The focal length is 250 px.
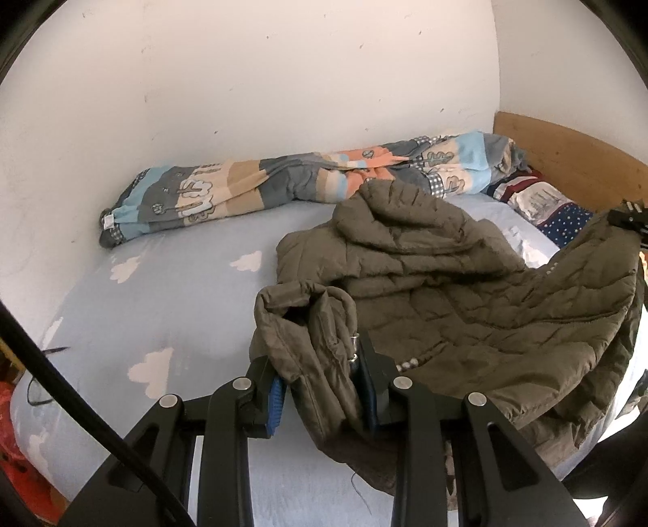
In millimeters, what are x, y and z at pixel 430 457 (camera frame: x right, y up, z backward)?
(26, -45, -44)

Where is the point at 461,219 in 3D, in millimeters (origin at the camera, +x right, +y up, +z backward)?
(274, 101, -431)

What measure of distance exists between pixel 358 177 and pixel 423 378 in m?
0.653

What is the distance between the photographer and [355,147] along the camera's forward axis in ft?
3.681

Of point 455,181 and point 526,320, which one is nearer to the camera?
point 526,320

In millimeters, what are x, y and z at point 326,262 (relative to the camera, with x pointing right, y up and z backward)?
(6, 13, -369)

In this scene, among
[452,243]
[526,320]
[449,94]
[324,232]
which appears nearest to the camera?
[526,320]

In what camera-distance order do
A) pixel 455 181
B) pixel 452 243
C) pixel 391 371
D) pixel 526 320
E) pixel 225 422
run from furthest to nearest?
1. pixel 455 181
2. pixel 452 243
3. pixel 526 320
4. pixel 391 371
5. pixel 225 422

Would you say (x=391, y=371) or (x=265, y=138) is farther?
(x=265, y=138)

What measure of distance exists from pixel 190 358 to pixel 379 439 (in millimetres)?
339

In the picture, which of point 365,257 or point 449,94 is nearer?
point 365,257

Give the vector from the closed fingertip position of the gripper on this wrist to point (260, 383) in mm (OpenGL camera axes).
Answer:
(-21, -4, 51)

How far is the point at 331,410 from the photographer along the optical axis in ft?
0.265

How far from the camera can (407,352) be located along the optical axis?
0.895 feet

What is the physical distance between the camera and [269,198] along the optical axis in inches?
28.93

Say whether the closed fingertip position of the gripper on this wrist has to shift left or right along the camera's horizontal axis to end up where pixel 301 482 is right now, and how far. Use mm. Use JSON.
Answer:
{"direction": "left", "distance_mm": 21}

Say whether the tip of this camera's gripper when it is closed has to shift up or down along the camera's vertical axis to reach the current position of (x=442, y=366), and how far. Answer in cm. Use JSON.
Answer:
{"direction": "down", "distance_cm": 7.5}

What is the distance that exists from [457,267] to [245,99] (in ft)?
3.690

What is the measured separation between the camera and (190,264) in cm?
52.4

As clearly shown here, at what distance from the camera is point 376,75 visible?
2.969ft

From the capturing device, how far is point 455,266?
358 mm

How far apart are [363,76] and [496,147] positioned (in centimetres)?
68.4

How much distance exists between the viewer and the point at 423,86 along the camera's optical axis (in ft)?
3.066

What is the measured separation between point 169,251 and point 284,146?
76.9 cm

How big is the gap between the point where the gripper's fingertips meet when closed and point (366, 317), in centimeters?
20.3

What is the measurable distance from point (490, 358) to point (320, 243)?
313 millimetres

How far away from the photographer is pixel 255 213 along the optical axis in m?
0.750
